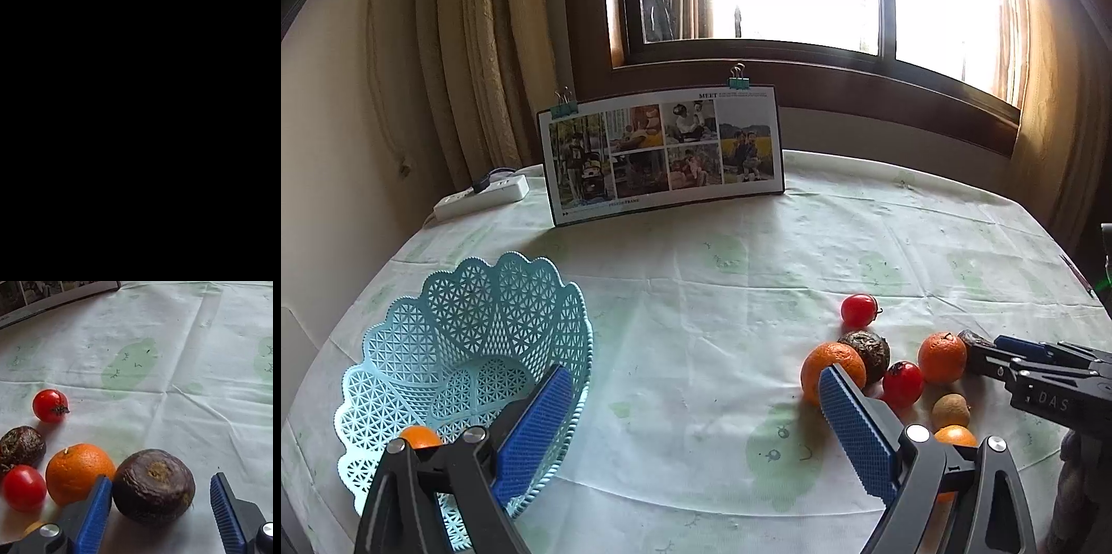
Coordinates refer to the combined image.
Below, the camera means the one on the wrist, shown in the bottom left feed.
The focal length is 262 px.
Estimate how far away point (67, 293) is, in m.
0.335
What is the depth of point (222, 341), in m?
0.214
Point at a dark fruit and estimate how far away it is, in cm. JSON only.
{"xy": [153, 486], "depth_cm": 11.6}
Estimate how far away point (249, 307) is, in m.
0.242
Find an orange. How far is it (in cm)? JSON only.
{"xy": [78, 473], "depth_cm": 12.3}
